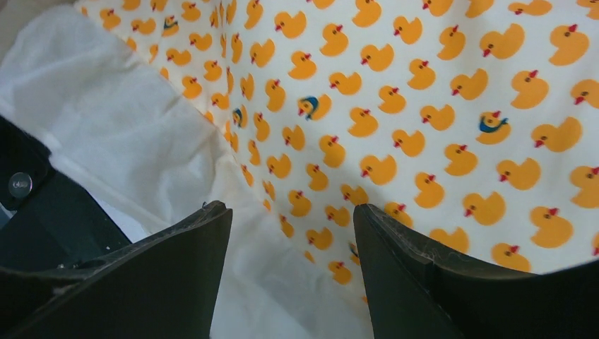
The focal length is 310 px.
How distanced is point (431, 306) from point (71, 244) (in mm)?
405

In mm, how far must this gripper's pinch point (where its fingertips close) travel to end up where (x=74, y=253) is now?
327

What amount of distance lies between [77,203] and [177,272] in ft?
1.137

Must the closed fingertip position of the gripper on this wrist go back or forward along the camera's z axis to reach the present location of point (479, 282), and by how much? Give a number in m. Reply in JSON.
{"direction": "back", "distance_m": 0.100}

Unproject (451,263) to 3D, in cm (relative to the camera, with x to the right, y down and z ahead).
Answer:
(3.7, 2.3, 7.3)

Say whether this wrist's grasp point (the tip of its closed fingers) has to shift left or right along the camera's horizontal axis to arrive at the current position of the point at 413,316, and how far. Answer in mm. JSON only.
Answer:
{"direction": "right", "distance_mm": 32}

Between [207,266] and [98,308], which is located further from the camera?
[207,266]

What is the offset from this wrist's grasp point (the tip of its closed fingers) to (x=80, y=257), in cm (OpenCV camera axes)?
(-24.3, 8.2, 19.4)

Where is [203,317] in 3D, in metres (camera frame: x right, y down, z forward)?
(-0.033, 0.052, 0.107)

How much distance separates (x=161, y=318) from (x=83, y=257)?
346mm

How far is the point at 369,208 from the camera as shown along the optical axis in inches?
5.12

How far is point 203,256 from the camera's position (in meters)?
0.107

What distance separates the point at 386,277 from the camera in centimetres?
9.8

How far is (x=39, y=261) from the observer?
348mm

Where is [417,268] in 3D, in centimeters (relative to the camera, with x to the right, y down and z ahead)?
(2.9, 2.4, 7.4)

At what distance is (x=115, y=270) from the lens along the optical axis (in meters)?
0.065

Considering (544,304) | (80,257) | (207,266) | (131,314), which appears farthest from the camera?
(80,257)

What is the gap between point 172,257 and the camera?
8.2 centimetres

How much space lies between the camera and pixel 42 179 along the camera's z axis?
35.1cm

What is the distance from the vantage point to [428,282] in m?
0.068

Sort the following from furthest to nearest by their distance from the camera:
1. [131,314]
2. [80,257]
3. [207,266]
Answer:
[80,257], [207,266], [131,314]

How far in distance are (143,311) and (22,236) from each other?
409 mm

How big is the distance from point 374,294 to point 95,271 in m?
0.090

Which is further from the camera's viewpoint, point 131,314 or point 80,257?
point 80,257

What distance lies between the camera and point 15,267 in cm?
35.0

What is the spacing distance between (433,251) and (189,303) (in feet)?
0.241

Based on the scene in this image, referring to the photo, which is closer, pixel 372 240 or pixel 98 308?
pixel 98 308
